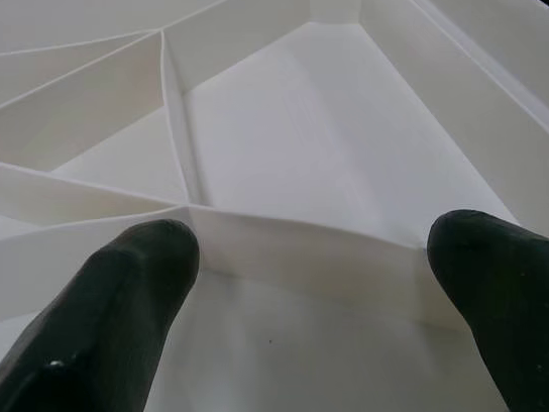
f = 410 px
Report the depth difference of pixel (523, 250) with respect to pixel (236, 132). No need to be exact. -10 centimetres
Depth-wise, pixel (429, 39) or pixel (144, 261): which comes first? Pixel (144, 261)
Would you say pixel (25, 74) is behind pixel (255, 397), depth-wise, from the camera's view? Yes
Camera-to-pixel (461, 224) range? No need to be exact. 9 centimetres
